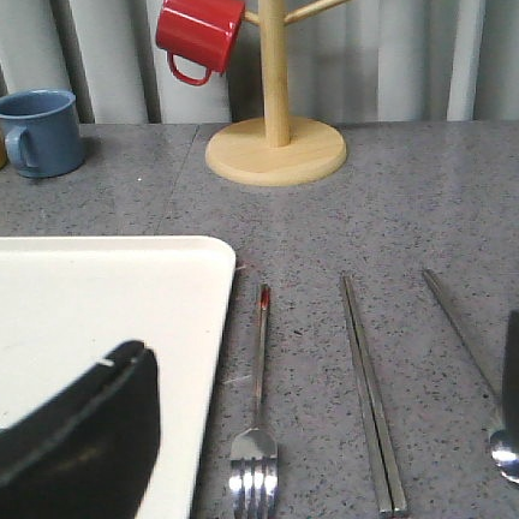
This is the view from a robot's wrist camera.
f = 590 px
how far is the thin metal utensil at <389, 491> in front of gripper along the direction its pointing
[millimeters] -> 135 millimeters
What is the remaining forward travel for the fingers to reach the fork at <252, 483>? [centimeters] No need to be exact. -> 14 centimeters
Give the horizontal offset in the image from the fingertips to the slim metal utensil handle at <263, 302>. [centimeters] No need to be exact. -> left 5 centimeters
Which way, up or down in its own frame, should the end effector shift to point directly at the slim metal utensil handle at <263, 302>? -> down
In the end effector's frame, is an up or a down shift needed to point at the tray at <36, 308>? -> down
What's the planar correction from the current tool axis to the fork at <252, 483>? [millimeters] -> left 40 millimeters; down 162 millimeters
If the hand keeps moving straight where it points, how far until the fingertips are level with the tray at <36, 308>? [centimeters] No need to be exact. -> 27 centimeters
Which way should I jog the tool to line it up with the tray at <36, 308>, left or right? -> left
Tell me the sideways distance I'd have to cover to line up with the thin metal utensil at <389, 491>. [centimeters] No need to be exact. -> right 3 centimeters
